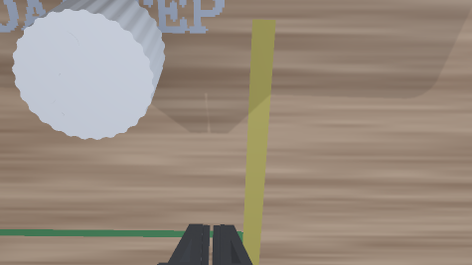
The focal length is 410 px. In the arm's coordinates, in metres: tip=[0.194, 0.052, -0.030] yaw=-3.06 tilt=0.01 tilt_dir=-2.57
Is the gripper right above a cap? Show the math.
Cap: pixel (90, 65)
Where the gripper would land: (213, 158)
Gap right in the picture ~ -0.035 m
Gap up in the picture ~ 0.048 m
Picture right, in the arm's axes = (cos(yaw), sin(yaw)) = (cos(-3.06), sin(-3.06)) = (-0.997, -0.082)
Picture up, in the arm's axes = (-sin(yaw), cos(yaw)) = (0.082, -0.997)
Move = gap right * picture right + gap up * picture up = -0.035 * (-0.997, -0.082) + 0.048 * (0.082, -0.997) = (0.039, -0.045) m
New position = tip + move = (0.194, 0.052) + (0.039, -0.045) = (0.233, 0.007) m
Distance to move = sqrt(0.039**2 + (-0.045)**2) = 0.060 m
Lined up (within 0.02 m)? 0.060 >= 0.02, so no
